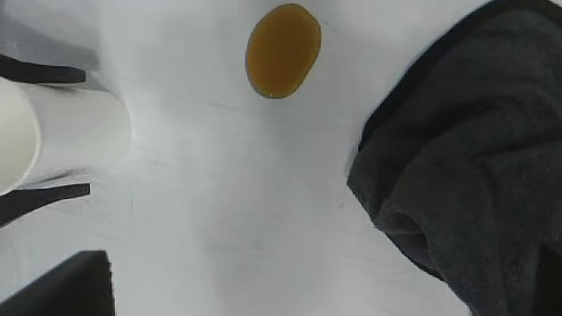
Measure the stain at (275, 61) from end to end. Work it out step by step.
Physical size ≈ 5.4 cm
Opposite edges: (257, 93), (305, 9)
Apparent size = sqrt((305 - 257)^2 + (93 - 9)^2) = 97 px
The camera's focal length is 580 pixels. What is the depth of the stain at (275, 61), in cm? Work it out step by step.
Distance from the camera = focal length * physical size / apparent size = 580 * 5.4 / 97 = 32.3 cm
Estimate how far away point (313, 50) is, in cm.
31.8
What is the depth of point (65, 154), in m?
0.313
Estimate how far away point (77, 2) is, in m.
0.383
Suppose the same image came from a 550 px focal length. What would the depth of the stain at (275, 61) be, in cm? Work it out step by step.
Distance from the camera = focal length * physical size / apparent size = 550 * 5.4 / 97 = 30.6 cm
